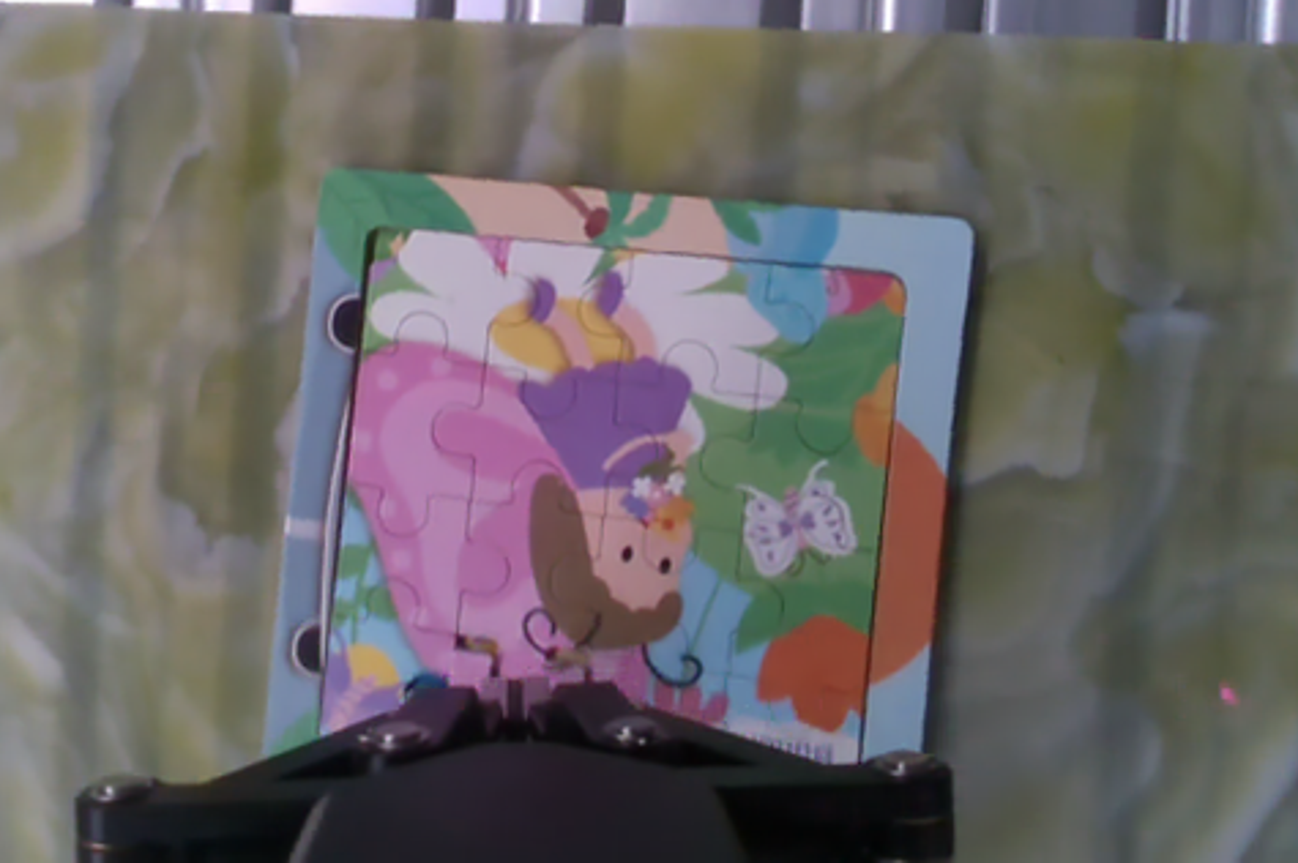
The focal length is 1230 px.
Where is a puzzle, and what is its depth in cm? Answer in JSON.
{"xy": [629, 495], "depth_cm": 28.0}
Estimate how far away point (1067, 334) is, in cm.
27.2
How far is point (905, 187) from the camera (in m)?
0.277
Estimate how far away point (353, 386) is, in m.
0.290
